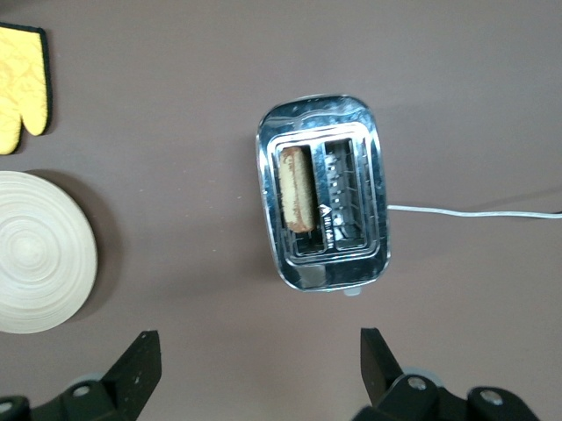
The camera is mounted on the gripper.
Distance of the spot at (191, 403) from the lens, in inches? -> 26.8
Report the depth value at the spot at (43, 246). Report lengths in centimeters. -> 62.7
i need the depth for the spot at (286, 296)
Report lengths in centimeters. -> 63.8
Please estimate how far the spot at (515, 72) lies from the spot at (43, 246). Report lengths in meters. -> 0.889
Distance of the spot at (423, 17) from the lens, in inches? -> 22.0
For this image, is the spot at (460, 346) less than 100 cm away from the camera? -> Yep.
